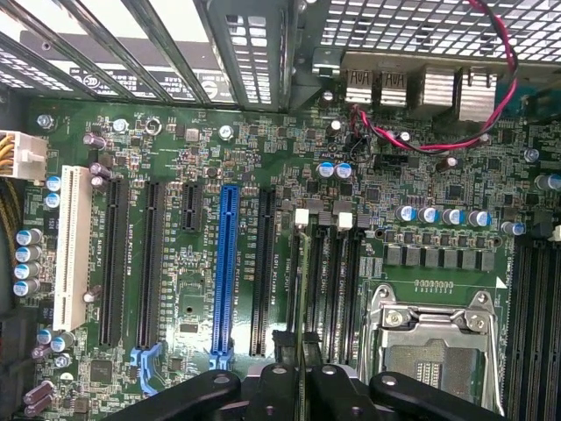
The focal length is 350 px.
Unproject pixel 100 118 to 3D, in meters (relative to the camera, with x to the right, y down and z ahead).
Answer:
(-0.099, -0.053, 0.190)

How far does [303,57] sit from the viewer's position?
6.43 inches

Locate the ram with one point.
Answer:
(303,289)

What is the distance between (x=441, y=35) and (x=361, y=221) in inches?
3.42

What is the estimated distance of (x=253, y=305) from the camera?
0.624 ft

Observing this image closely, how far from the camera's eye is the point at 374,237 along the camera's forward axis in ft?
0.628

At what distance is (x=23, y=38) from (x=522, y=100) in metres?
0.234

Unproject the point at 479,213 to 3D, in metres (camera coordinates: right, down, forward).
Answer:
(0.107, -0.001, 0.185)

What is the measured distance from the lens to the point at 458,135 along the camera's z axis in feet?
0.622

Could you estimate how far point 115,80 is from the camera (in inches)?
6.31

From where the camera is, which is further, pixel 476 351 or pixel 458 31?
pixel 476 351

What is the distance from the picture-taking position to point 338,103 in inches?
7.32

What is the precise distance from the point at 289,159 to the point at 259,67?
0.066 m

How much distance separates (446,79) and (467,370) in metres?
0.156

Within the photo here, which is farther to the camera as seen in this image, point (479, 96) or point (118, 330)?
point (118, 330)

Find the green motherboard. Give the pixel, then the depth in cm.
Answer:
(185, 149), 19.1 cm

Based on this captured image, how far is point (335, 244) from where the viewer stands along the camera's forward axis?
0.189 m

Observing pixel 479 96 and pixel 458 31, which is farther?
pixel 479 96

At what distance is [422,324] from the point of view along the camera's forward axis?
0.608 ft

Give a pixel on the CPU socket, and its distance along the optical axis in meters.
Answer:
(429, 351), 0.189 meters
